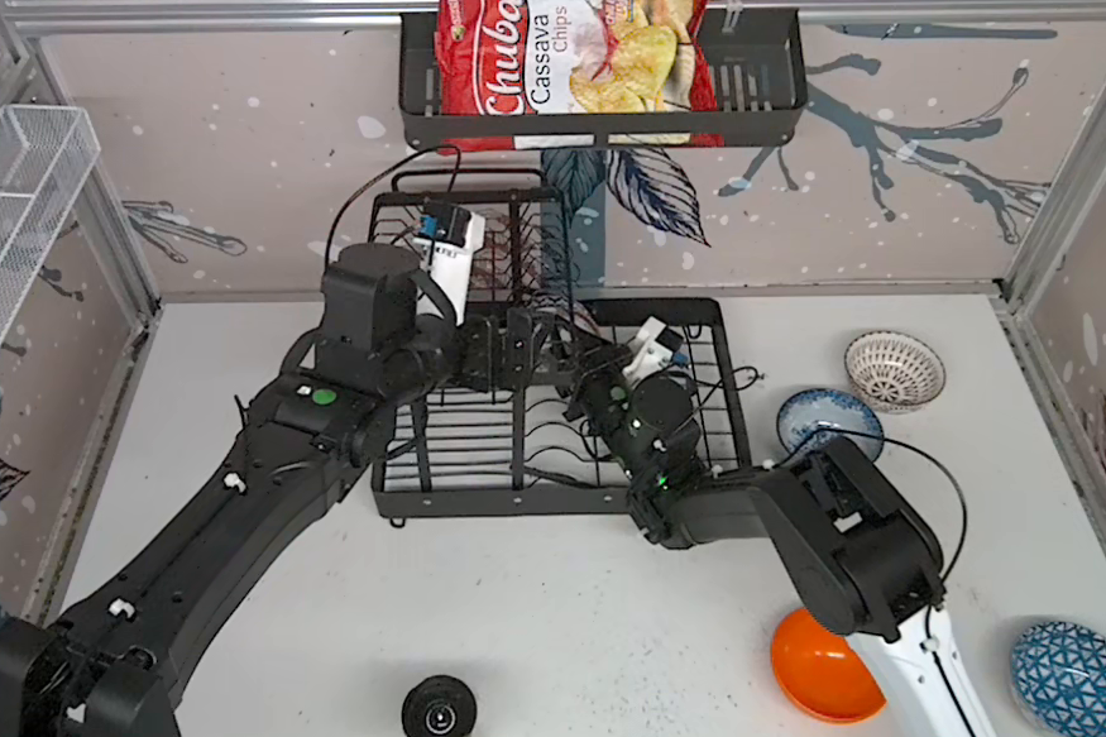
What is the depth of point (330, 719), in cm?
87.5
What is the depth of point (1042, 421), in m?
1.12
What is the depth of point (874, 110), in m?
1.10
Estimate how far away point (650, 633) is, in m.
0.93
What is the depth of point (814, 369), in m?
1.16
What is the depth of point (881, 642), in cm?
65.3
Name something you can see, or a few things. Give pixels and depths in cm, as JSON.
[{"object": "blue geometric patterned bowl", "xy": [1063, 673], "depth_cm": 88.8}, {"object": "white brown lattice bowl", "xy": [896, 372], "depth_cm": 113.4}, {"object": "black lid jar", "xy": [439, 712], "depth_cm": 76.1}]
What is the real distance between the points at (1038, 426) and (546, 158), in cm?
68.4
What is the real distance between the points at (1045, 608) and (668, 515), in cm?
42.4
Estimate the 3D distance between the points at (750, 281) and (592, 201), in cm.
26.1
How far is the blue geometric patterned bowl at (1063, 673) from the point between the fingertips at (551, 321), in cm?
61.7
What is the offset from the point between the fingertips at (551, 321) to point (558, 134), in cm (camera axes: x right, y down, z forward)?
0.5, -18.4, -9.3
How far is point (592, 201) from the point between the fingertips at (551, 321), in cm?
24.9
